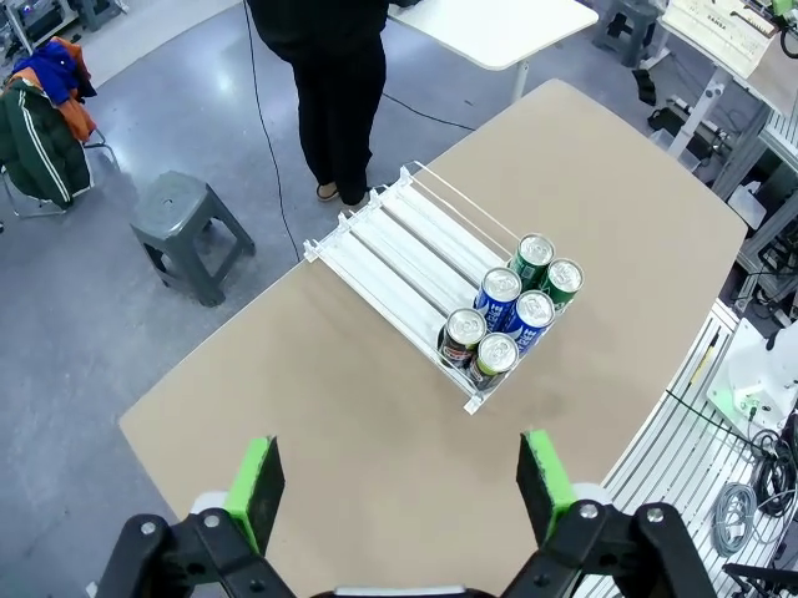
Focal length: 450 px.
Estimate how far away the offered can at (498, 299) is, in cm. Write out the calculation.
Physical span: about 4.7 cm
Edges: (480, 289), (511, 307)
Span in pixels = sqrt((511 - 480)^2 + (307 - 289)^2) = 36 px
Depth = focal length * physical span / span in pixels = 450 * 4.7 / 36 = 58.8 cm
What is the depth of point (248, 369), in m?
0.668
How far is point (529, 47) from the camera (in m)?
1.028
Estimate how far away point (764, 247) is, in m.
1.576
